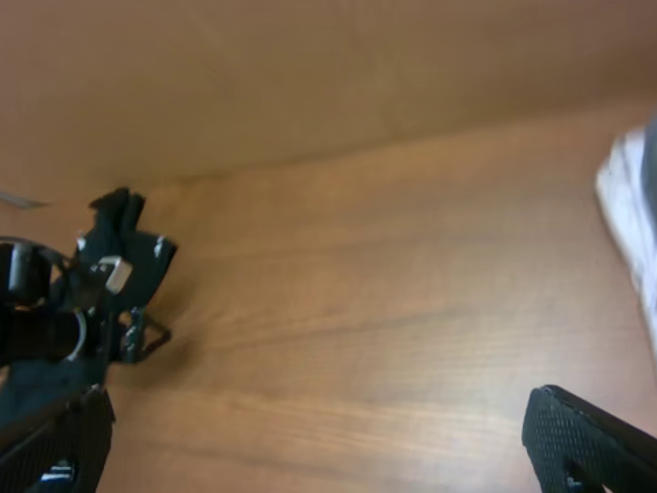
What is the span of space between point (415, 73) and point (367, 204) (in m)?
0.191

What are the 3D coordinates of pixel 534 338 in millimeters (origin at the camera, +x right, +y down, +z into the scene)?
(225, 101, 490)

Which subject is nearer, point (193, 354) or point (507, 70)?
point (507, 70)

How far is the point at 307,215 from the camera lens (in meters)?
0.679

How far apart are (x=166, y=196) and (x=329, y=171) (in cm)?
33.9

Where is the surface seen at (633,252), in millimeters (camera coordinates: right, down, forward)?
(313, 6, 461)

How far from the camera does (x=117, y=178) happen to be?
832 millimetres

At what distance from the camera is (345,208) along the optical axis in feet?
2.150

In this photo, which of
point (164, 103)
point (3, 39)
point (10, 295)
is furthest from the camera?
point (164, 103)

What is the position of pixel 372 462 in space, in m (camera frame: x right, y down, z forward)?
(0.051, 0.247, 0.509)

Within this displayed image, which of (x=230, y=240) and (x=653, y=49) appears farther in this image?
(x=230, y=240)

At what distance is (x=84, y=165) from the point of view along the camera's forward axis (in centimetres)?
78.2

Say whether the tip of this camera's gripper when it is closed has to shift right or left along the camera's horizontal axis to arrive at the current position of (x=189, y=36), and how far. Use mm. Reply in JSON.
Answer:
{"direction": "left", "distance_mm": 152}

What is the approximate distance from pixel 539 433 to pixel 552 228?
49.2 centimetres

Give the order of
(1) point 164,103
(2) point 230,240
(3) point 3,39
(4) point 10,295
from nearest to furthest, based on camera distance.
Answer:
1. (4) point 10,295
2. (3) point 3,39
3. (1) point 164,103
4. (2) point 230,240

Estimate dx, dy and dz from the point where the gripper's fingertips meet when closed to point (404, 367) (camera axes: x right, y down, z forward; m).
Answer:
(0.093, 0.111, 0.440)

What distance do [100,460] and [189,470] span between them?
58.6cm

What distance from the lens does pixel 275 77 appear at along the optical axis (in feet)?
1.787

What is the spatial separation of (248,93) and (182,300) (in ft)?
1.134

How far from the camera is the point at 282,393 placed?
0.586m

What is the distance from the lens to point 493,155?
23.33 inches

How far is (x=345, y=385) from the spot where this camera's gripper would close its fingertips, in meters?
0.482

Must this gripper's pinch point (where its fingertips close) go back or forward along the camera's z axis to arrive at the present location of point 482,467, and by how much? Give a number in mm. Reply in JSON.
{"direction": "forward", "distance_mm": 369}

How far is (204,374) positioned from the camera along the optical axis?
2.120 ft

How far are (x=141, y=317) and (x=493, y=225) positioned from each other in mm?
459

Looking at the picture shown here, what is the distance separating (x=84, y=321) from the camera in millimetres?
544
